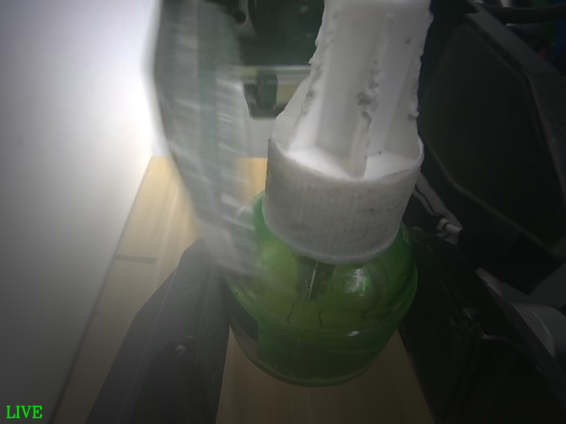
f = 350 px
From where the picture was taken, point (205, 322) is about 6.3 centimetres away.
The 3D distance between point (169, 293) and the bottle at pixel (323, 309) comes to 2.9 centimetres.
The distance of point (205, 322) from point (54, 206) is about 27.8 centimetres.
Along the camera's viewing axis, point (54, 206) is 28.1 centimetres out.
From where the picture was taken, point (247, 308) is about 6.7 centimetres away.
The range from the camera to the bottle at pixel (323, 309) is 6.4 centimetres.
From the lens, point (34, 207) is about 25.4 centimetres away.
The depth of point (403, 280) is 6.8 centimetres.
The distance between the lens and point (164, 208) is 45.4 centimetres.
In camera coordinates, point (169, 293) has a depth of 6.6 centimetres.
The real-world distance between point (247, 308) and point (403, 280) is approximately 3.1 centimetres.
